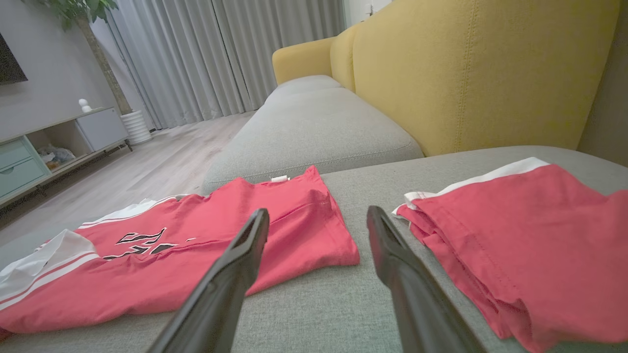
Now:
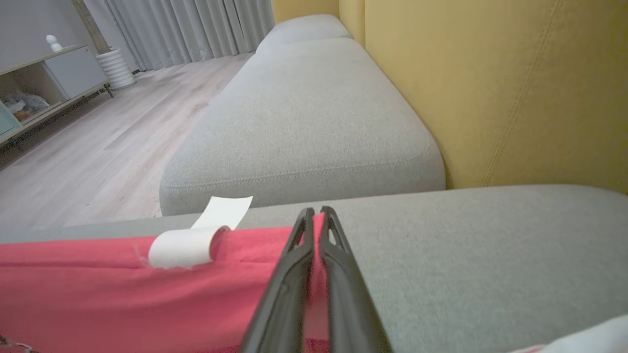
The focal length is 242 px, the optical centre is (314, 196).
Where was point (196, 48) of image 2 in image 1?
[208, 109]
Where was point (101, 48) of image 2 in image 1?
[124, 110]
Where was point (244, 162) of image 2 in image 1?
[271, 160]
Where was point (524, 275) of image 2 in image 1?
[469, 175]
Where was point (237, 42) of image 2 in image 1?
[244, 103]
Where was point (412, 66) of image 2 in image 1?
[392, 95]
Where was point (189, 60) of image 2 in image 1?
[201, 118]
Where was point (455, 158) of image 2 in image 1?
[431, 147]
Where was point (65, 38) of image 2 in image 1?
[94, 102]
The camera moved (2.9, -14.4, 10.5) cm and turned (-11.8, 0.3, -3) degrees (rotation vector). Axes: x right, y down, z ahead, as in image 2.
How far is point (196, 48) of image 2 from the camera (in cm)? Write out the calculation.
Match in image 1: (208, 109)
Lens distortion: small
With the camera's turn undone = (208, 109) rotated by (11.8, -0.3, 3) degrees = (202, 41)
Parallax in y = 41 - 48 = -7 px, too small to triangulate
Depth ≈ 298.4 cm
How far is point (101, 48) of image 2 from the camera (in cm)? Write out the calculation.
Match in image 1: (124, 110)
Lens distortion: too large to triangulate
Depth ≈ 234.1 cm
